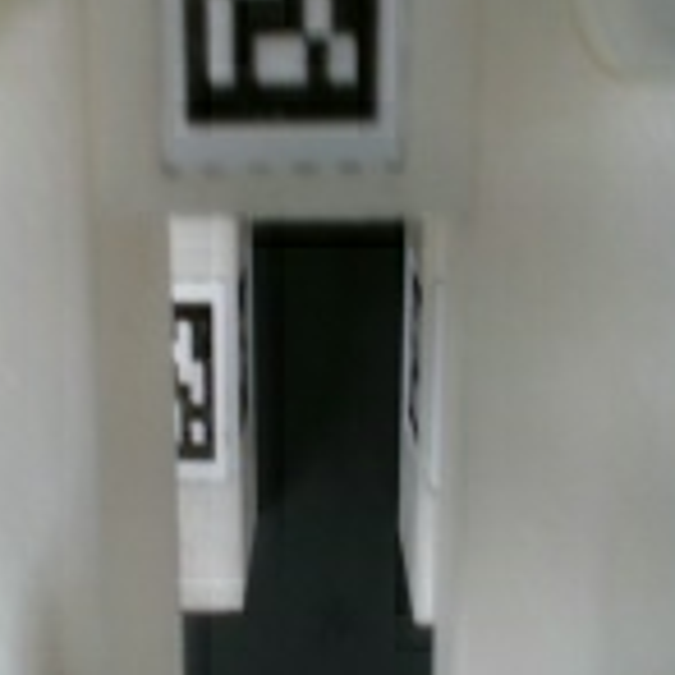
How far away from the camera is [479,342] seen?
0.288 feet

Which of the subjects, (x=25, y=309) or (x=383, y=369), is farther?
(x=383, y=369)

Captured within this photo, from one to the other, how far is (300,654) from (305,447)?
3.3 cm

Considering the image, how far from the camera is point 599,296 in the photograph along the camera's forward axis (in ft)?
0.286

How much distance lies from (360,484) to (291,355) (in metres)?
0.026

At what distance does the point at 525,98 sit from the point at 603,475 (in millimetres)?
28

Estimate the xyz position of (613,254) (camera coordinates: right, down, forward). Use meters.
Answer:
(0.032, -0.005, 0.086)

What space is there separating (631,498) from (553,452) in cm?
1.0

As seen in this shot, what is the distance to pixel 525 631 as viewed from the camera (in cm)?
9.3

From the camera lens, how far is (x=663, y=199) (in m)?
0.086

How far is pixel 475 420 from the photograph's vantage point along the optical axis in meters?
0.089

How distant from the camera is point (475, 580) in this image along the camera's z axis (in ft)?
0.302

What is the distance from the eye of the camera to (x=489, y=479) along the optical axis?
90 millimetres

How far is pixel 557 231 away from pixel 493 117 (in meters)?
0.011

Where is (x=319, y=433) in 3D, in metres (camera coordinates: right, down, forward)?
(-0.005, 0.014, 0.184)

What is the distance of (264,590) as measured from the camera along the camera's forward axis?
0.626 ft

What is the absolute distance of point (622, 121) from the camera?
8.4cm

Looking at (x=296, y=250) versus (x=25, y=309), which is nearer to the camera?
(x=25, y=309)

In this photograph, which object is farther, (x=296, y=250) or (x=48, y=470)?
(x=296, y=250)

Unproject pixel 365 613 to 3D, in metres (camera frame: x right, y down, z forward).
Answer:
(0.007, 0.041, 0.191)

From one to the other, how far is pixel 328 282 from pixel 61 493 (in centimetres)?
9.8
